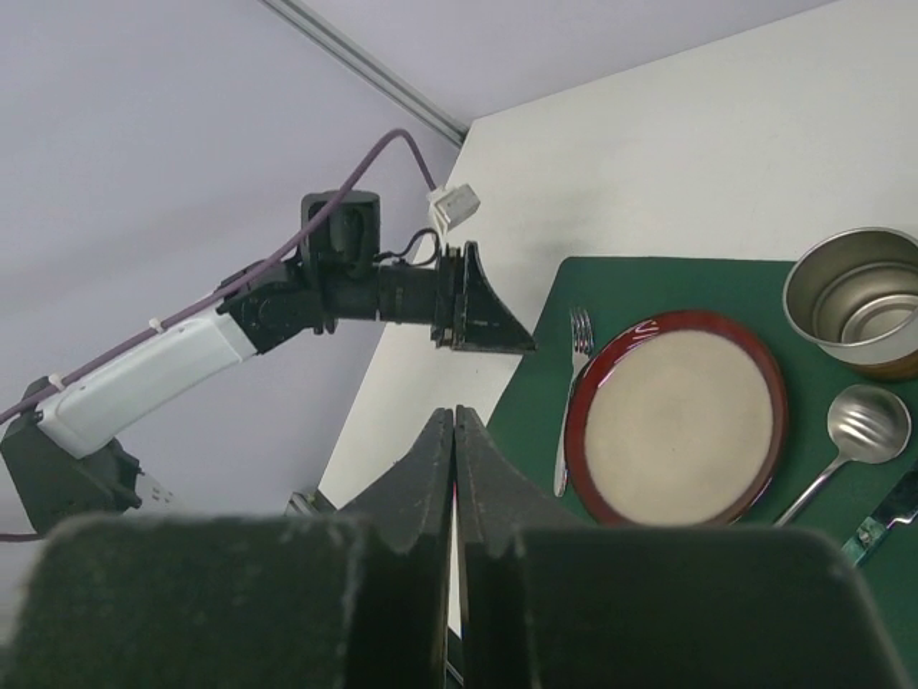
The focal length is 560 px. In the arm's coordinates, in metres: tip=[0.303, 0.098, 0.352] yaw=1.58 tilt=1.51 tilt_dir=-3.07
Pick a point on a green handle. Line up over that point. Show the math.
Green handle: at (871, 531)
Where the gripper would land: (872, 589)
Error right in the image ≈ 0.012 m
Error up in the image ≈ 0.031 m
Image right, in the arm's axes = (cos(yaw), sin(yaw)) = (cos(1.58), sin(1.58)) = (-0.009, 1.000)
Image up, in the arm's axes = (-sin(yaw), cos(yaw)) = (-1.000, -0.009)
Move = error right × image right + error up × image up = 0.012 × (-0.009, 1.000) + 0.031 × (-1.000, -0.009) = (-0.031, 0.012) m
Target = tip + move = (0.303, 0.098) + (-0.031, 0.012) = (0.272, 0.110) m
Length of the move = √((-0.031)² + 0.012²) = 0.033 m
Lined up to begin with (within 0.02 m)? 0.033 ≥ 0.02, so no
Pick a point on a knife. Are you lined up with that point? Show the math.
Knife: at (897, 508)
Where the gripper would land: (872, 589)
Error right in the image ≈ 0.029 m
Error up in the image ≈ 0.042 m
Image right, in the arm's axes = (cos(yaw), sin(yaw)) = (cos(1.58), sin(1.58)) = (-0.009, 1.000)
Image up, in the arm's axes = (-sin(yaw), cos(yaw)) = (-1.000, -0.009)
Move = error right × image right + error up × image up = 0.029 × (-0.009, 1.000) + 0.042 × (-1.000, -0.009) = (-0.042, 0.029) m
Target = tip + move = (0.303, 0.098) + (-0.042, 0.029) = (0.261, 0.127) m
Length of the move = √((-0.042)² + 0.029²) = 0.051 m
Lined up (within 0.02 m)? 0.051 ≥ 0.02, so no
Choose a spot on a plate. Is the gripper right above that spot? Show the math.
Plate: at (677, 424)
Where the gripper would land: (872, 589)
Error right in the image ≈ -0.090 m
Error up in the image ≈ 0.142 m
Image right, in the arm's axes = (cos(yaw), sin(yaw)) = (cos(1.58), sin(1.58)) = (-0.009, 1.000)
Image up, in the arm's axes = (-sin(yaw), cos(yaw)) = (-1.000, -0.009)
Move = error right × image right + error up × image up = -0.090 × (-0.009, 1.000) + 0.142 × (-1.000, -0.009) = (-0.141, -0.091) m
Target = tip + move = (0.303, 0.098) + (-0.141, -0.091) = (0.162, 0.007) m
Length of the move = √((-0.141)² + (-0.091)²) = 0.168 m
Lined up (within 0.02 m)? 0.168 ≥ 0.02, so no
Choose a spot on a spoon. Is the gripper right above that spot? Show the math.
Spoon: at (868, 419)
Where the gripper would land: (872, 589)
Error right in the image ≈ 0.039 m
Error up in the image ≈ 0.091 m
Image right, in the arm's axes = (cos(yaw), sin(yaw)) = (cos(1.58), sin(1.58)) = (-0.009, 1.000)
Image up, in the arm's axes = (-sin(yaw), cos(yaw)) = (-1.000, -0.009)
Move = error right × image right + error up × image up = 0.039 × (-0.009, 1.000) + 0.091 × (-1.000, -0.009) = (-0.091, 0.038) m
Target = tip + move = (0.303, 0.098) + (-0.091, 0.038) = (0.212, 0.136) m
Length of the move = √((-0.091)² + 0.038²) = 0.099 m
Lined up (within 0.02 m)? 0.099 ≥ 0.02, so no
